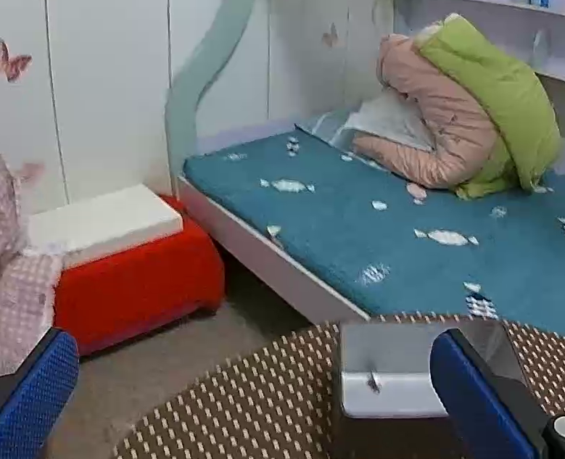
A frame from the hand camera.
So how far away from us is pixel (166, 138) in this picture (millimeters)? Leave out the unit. 1472
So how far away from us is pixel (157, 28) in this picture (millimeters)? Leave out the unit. 1283
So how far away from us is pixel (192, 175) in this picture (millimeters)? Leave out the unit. 1458
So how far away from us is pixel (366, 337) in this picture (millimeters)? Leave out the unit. 349
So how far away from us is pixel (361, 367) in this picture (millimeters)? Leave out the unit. 369
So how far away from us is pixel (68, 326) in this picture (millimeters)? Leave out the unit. 1110
